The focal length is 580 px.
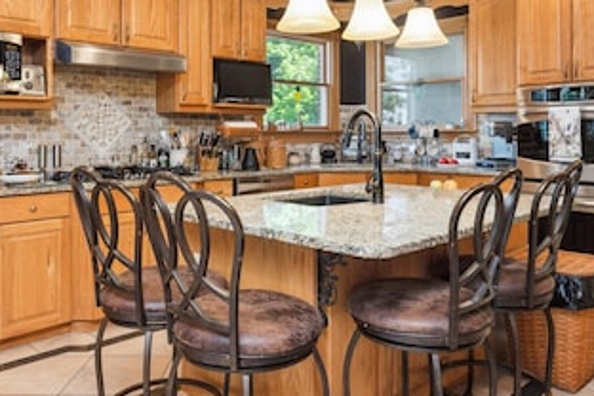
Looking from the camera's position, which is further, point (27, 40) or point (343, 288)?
point (27, 40)

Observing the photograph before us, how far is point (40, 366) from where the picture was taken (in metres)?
3.00

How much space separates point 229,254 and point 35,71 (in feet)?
6.46

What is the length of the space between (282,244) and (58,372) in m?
1.59

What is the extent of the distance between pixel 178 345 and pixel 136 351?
63.2 inches

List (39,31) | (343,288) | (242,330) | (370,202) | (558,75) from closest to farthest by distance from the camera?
(242,330), (343,288), (370,202), (39,31), (558,75)

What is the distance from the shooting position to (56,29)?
133 inches

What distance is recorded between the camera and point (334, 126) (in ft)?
18.1

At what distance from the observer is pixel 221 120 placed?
185 inches

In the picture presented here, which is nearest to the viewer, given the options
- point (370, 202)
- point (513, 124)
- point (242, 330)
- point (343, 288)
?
point (242, 330)

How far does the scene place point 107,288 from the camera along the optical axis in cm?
207

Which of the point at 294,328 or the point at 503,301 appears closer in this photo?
the point at 294,328

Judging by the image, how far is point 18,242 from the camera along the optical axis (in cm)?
311

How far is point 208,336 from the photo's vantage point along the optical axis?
64.1 inches

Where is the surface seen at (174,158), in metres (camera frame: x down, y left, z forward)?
(-0.30, 0.91, 4.23)

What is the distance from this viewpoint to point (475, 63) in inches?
186

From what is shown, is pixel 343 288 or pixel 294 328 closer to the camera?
pixel 294 328

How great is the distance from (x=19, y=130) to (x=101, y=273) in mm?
1984

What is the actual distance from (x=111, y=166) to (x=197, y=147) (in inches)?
29.9

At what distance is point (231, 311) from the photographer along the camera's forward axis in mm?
1540

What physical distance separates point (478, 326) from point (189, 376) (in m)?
1.39

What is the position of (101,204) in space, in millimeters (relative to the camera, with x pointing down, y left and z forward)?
(30, 1180, 3487)

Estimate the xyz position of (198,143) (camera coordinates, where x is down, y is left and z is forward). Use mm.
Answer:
(-437, 775, 4515)
